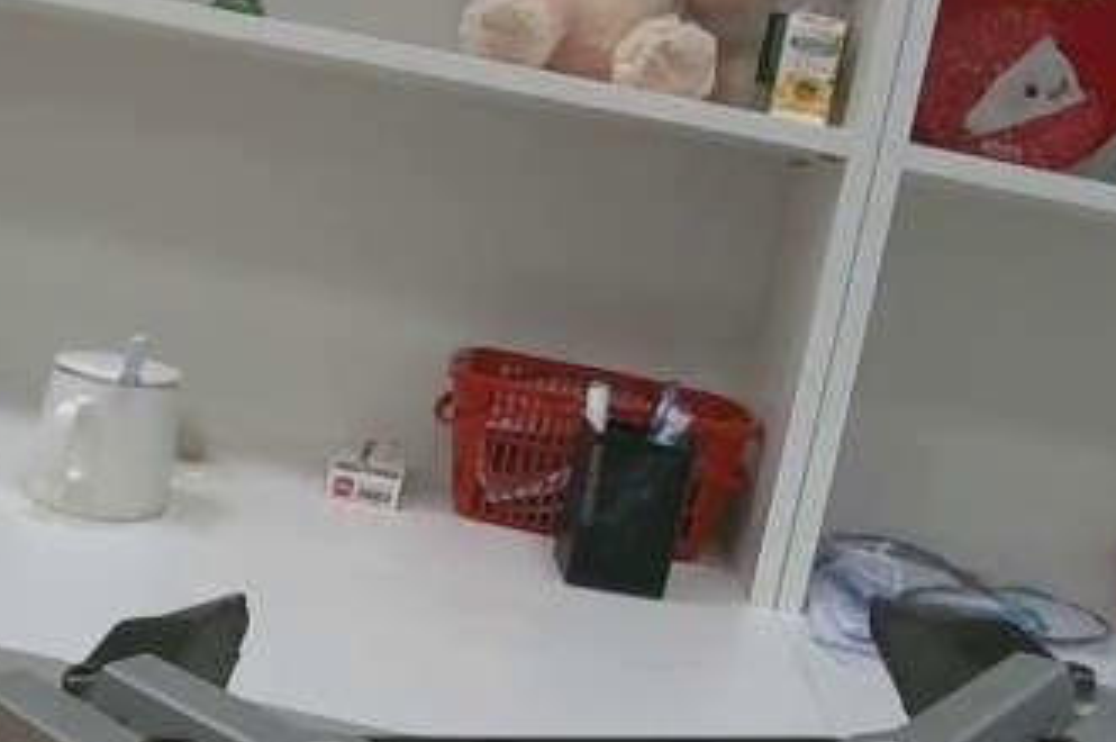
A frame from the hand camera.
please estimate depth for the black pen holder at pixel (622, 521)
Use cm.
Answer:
~92.0 centimeters
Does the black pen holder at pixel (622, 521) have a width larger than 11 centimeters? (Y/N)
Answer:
N
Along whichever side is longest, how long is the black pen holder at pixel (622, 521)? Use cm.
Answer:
~11.4 centimeters
